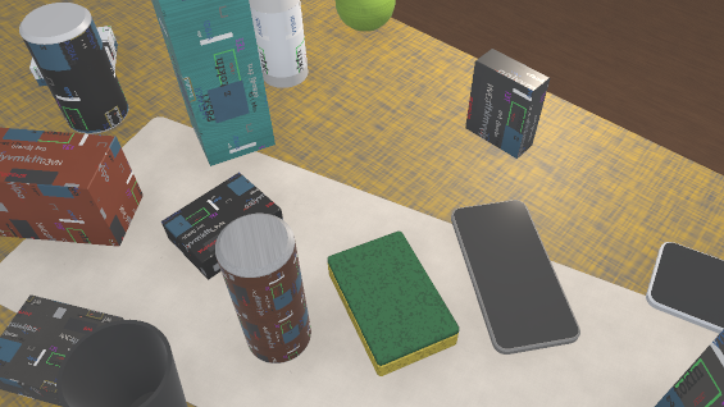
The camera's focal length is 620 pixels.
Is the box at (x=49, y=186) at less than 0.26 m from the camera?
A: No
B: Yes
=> A: No
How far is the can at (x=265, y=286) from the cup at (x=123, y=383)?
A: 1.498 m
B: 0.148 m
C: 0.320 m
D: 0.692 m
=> B: 0.148 m
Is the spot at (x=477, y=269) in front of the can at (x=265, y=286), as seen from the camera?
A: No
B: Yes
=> A: No
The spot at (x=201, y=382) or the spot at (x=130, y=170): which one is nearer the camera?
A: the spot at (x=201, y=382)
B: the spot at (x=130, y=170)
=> A: the spot at (x=201, y=382)
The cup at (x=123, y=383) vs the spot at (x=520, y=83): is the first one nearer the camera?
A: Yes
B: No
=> A: Yes
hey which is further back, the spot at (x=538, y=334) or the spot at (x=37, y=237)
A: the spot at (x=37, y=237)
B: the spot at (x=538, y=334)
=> A: the spot at (x=37, y=237)
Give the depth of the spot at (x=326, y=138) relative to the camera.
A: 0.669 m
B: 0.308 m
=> A: 0.669 m
